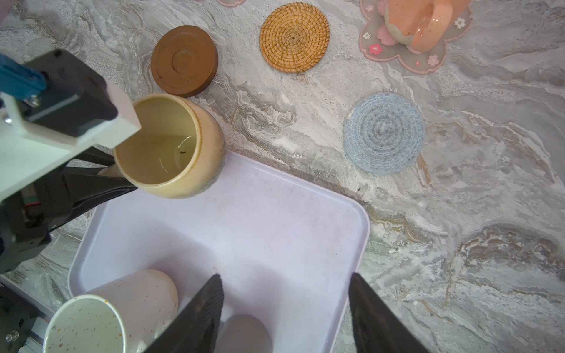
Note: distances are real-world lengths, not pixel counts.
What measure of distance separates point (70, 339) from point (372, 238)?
0.36 m

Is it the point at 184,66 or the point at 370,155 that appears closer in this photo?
the point at 370,155

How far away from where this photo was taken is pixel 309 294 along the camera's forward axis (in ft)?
0.86

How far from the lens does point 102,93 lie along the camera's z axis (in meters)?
0.12

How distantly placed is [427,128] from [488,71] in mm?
111

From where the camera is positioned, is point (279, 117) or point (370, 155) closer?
point (370, 155)

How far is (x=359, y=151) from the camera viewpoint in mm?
275

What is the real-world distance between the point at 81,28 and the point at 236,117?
1.117 feet

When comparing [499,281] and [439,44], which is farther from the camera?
[439,44]

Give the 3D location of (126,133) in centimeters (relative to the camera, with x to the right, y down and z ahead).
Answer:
(-10.7, -2.5, 13.6)

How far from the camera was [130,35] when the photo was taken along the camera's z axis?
0.34 meters

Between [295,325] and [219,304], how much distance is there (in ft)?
0.71

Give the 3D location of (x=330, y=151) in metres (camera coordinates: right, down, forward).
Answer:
(0.069, -0.029, 0.284)

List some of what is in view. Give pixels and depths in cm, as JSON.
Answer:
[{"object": "bare dark brown wooden coaster", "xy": [184, 59], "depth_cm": 32.0}, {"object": "pink flower coasters", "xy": [374, 37], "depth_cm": 29.4}]

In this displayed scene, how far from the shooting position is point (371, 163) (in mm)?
272

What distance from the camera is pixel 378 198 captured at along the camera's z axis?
0.27 metres

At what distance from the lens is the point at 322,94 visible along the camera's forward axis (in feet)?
0.96

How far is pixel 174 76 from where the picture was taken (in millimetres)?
315
